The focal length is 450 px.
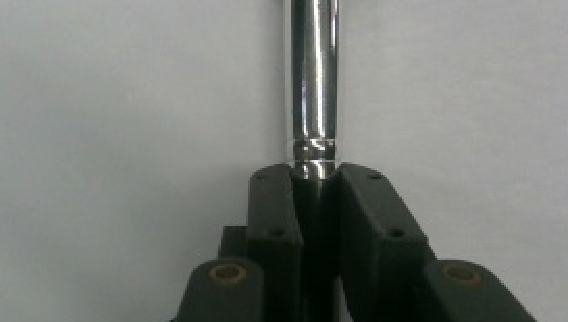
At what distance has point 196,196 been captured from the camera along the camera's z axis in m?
0.116

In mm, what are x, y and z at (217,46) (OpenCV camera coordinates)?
(-17, -30, 119)

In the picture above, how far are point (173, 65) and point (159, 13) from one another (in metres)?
0.015

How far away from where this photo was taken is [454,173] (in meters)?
0.113

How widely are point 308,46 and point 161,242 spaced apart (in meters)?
0.062

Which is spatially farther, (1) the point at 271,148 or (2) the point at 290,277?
(1) the point at 271,148

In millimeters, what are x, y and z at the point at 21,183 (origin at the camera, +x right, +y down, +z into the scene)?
(-71, 6, 120)

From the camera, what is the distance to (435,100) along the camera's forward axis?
11.4 centimetres

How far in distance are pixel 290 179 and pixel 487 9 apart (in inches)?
2.72

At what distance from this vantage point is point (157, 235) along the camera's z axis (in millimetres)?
116

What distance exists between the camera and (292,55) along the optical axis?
0.312ft

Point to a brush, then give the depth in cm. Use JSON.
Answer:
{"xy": [315, 69], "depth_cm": 9.3}

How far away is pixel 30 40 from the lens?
0.122 m

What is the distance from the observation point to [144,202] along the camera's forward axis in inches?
4.61

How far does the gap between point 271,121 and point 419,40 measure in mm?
42

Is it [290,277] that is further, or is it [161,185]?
[161,185]

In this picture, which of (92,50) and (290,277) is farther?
(92,50)

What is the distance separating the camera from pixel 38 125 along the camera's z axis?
12.0cm
